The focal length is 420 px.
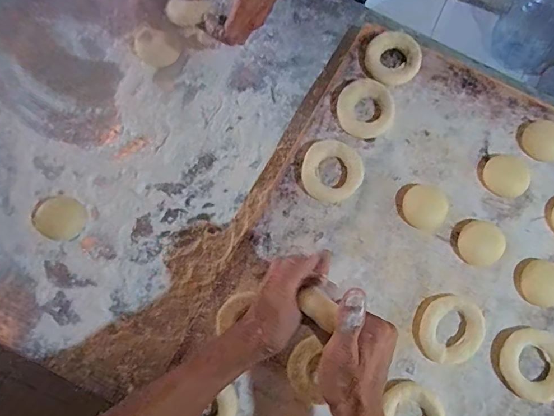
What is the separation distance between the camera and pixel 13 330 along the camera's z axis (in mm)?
510

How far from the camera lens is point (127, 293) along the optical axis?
523mm

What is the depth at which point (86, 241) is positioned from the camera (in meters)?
0.544

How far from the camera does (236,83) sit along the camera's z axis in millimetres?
608

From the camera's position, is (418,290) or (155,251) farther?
(155,251)

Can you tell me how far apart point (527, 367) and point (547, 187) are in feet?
0.755

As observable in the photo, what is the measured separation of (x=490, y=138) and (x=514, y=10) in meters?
1.409

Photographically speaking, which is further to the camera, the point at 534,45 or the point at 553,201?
the point at 534,45

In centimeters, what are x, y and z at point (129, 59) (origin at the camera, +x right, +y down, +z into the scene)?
(-20.2, -20.6, 62.2)

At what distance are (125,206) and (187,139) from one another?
11.8cm

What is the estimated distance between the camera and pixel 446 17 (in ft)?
5.690

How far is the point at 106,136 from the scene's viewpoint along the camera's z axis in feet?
1.924

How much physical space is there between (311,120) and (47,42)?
0.388 metres

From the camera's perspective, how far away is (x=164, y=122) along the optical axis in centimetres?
58.7

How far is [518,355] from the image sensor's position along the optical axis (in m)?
0.443

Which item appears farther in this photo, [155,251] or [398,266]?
[155,251]

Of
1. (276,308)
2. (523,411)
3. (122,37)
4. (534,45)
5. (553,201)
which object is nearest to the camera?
(276,308)

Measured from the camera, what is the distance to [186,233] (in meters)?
0.543

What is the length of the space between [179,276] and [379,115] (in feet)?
1.072

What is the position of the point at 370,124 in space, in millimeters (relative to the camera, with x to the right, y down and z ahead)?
(123, -108, 543)

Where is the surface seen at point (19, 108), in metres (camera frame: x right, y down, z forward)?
(-0.337, -0.130, 0.603)

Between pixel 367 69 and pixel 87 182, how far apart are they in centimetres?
39.7

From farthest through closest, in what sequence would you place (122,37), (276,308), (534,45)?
(534,45) → (122,37) → (276,308)
